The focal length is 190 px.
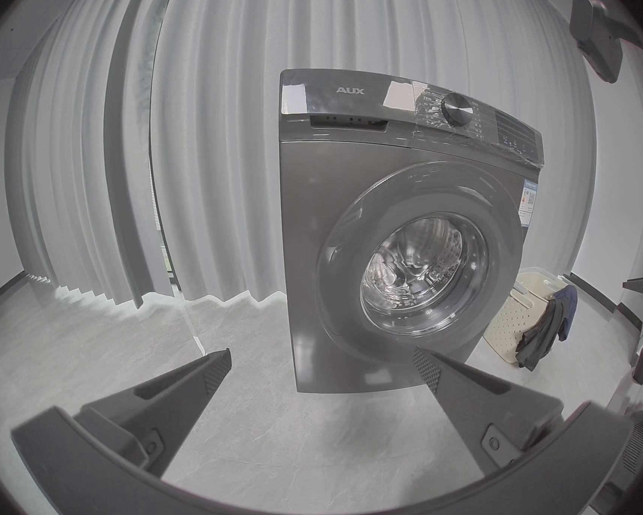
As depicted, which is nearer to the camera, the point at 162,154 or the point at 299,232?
the point at 299,232

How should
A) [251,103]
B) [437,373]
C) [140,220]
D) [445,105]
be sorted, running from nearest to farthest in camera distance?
[437,373]
[445,105]
[251,103]
[140,220]

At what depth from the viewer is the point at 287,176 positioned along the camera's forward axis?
295 mm

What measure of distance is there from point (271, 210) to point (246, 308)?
522 mm

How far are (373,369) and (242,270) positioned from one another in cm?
80.6

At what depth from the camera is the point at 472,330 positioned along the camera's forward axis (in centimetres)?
40.2

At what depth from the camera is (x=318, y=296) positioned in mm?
354

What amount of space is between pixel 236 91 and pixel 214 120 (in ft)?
0.523

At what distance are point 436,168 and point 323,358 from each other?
0.484m

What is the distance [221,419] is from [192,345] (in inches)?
14.72

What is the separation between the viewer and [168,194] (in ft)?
2.401

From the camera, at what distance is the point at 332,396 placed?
570mm

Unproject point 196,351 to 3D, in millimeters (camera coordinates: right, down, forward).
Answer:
(-523, 397, 685)

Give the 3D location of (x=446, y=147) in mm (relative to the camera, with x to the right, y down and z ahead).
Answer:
(212, -185, 267)

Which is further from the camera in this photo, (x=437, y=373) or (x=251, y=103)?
(x=251, y=103)

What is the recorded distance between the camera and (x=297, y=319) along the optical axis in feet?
1.367

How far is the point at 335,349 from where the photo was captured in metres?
0.456

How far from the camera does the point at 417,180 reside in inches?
10.56

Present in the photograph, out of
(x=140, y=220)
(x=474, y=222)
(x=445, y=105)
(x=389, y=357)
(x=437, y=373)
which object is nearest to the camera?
(x=437, y=373)

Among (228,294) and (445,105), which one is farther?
(228,294)

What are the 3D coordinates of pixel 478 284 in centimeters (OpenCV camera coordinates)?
(36.6, 6.4, 38.0)

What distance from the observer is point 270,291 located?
1024 millimetres

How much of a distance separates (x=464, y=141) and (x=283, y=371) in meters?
0.829
